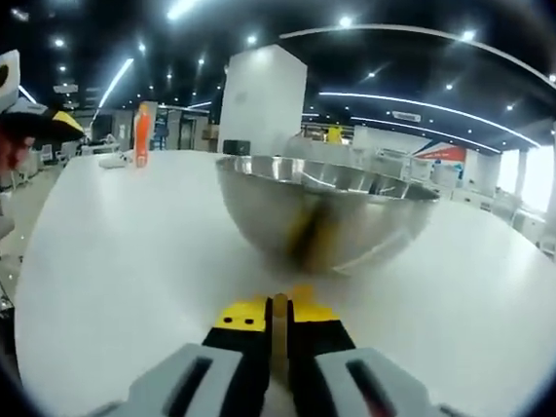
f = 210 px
**i need the depth for the thin orange-yellow candy at [278, 318]
A rough figure will do.**
12 cm

**i need the depth for the spot at pixel [187, 248]
A rough figure will do.**
20 cm

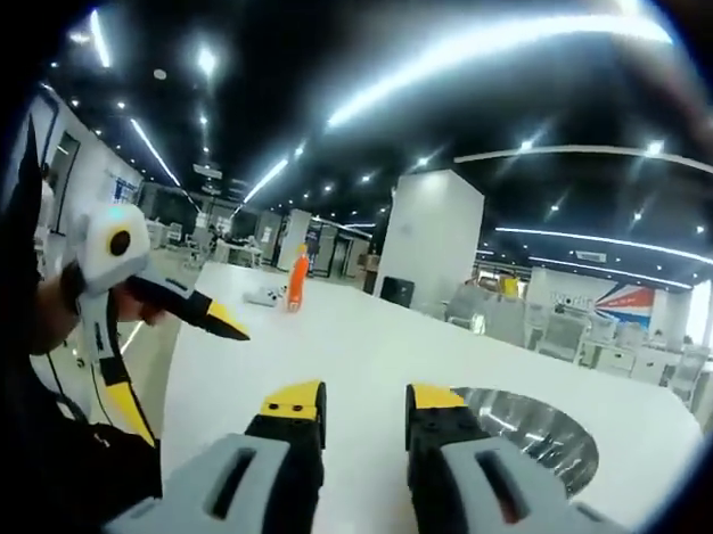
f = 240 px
**i need the depth for the spot at pixel [462, 219]
A rough figure will do.**
327 cm

**i need the depth for the bowl at [537, 433]
A rough figure will do.**
15 cm

